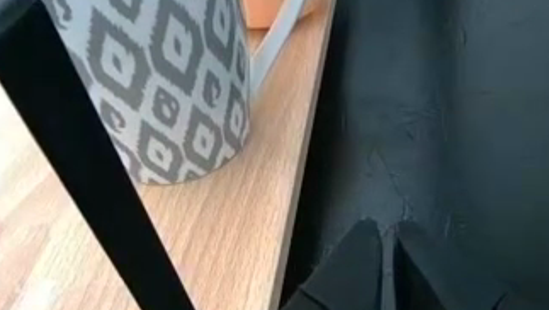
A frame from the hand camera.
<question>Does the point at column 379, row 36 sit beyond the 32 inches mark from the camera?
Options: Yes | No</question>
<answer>No</answer>
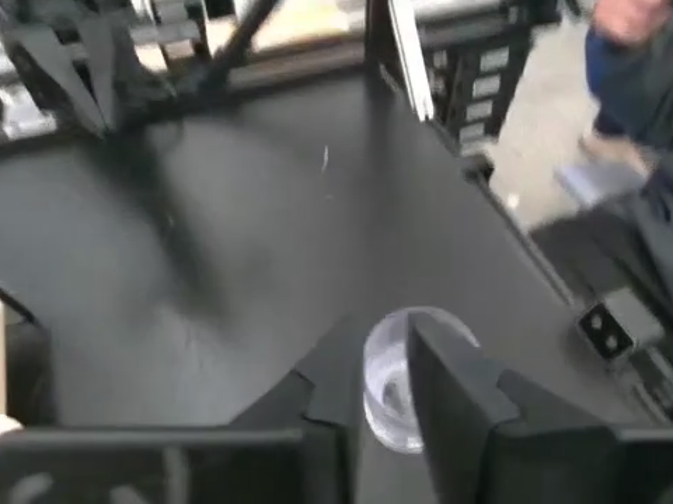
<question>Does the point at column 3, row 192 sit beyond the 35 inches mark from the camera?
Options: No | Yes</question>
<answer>No</answer>
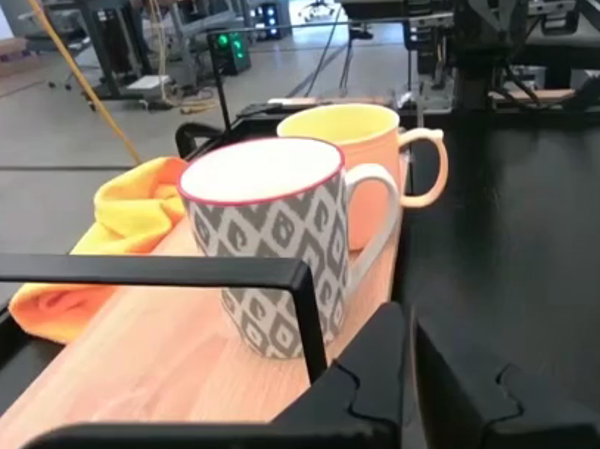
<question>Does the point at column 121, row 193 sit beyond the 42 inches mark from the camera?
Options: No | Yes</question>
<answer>No</answer>
